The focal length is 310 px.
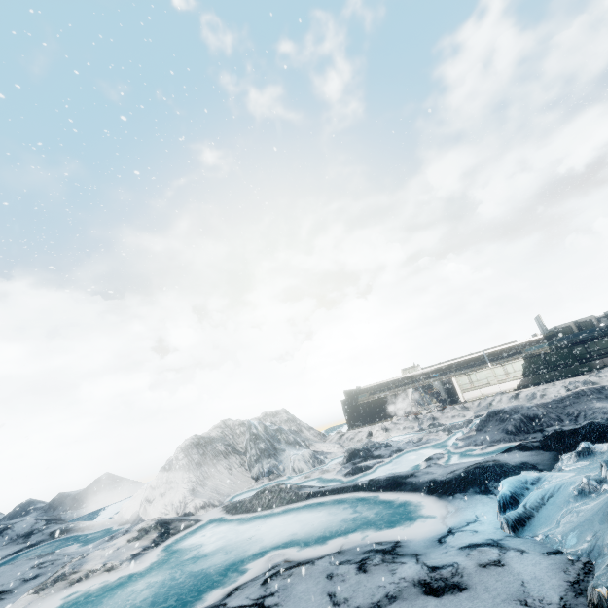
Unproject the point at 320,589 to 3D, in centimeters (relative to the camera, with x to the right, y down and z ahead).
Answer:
(42, 737, 793)

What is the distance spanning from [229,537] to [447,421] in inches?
910

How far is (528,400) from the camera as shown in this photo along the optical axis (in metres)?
27.6

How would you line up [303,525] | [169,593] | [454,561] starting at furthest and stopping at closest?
[303,525] → [169,593] → [454,561]

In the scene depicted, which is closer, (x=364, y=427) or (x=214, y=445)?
(x=214, y=445)

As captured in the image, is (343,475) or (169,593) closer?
(169,593)

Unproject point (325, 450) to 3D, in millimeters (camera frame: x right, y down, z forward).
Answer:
(2177, 15343, 31919)

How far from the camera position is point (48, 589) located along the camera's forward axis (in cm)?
1381

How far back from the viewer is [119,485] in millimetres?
46397

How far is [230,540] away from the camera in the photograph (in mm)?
14994

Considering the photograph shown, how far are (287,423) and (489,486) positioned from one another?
28.0 m

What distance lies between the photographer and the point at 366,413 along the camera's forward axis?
128 ft

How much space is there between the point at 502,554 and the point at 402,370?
37.7 meters

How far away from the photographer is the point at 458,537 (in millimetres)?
8613

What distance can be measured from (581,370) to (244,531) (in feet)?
110

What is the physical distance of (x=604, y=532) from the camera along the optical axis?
6411mm

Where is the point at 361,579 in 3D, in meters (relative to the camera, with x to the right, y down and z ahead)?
(1.42, 6.90, 7.69)

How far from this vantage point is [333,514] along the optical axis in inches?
579

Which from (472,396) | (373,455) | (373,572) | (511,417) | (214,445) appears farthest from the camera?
(472,396)

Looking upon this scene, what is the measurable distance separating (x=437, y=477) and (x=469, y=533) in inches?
219

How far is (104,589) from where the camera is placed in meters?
12.9

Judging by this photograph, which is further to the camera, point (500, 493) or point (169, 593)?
point (169, 593)

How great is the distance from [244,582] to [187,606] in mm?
1992
